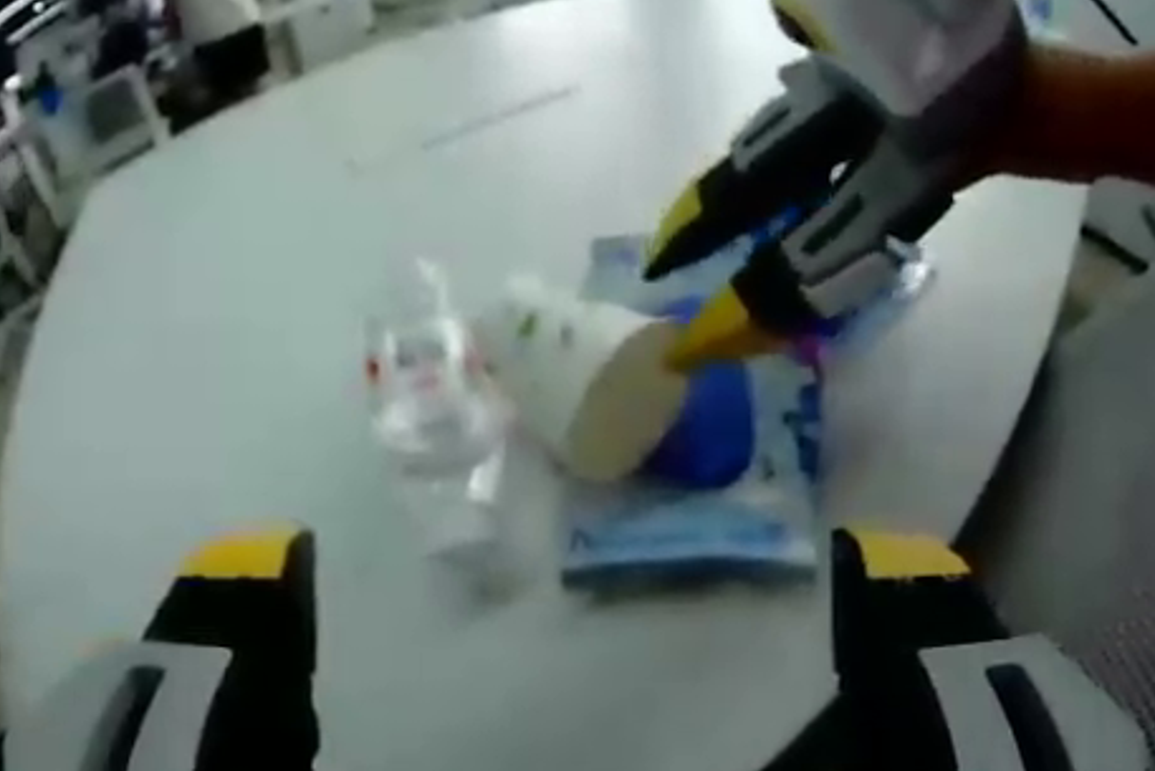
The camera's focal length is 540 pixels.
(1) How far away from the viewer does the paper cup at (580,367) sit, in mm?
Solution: About 189 mm
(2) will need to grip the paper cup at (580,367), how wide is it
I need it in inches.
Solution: About 2 in
